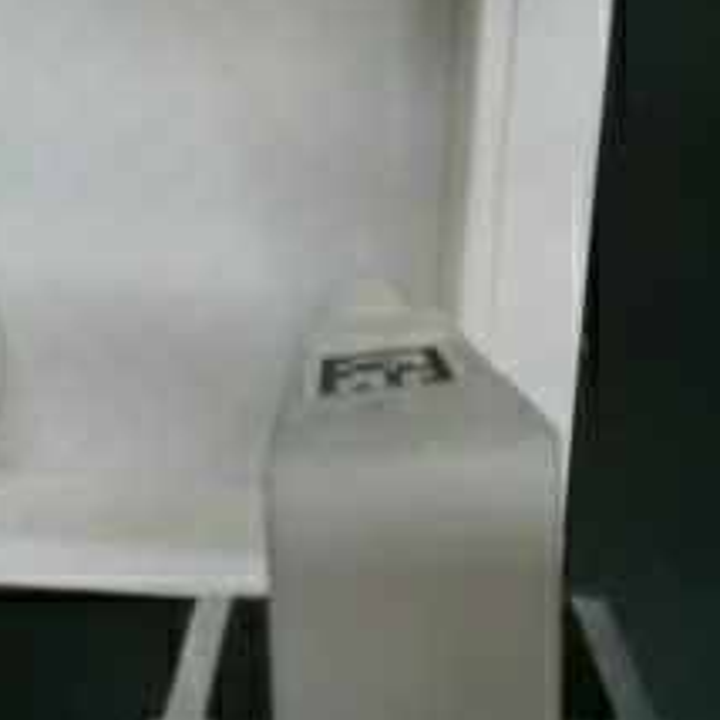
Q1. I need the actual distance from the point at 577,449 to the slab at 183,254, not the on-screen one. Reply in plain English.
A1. Just about 11.5 centimetres.

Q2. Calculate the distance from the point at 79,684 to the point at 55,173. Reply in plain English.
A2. My estimate is 8.5 centimetres.

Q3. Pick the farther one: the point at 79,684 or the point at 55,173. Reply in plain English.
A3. The point at 79,684 sits farther back.

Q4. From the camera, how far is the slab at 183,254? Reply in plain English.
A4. It's 14.1 centimetres away.

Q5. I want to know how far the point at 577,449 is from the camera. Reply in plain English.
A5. Around 15.5 centimetres.

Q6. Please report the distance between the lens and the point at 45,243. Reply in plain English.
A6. Its depth is about 14.0 centimetres.

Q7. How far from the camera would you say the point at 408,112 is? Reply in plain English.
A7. Estimated at 13.8 centimetres.

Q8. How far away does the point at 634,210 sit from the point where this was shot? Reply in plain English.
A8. The camera is 14.6 centimetres from the point at 634,210.

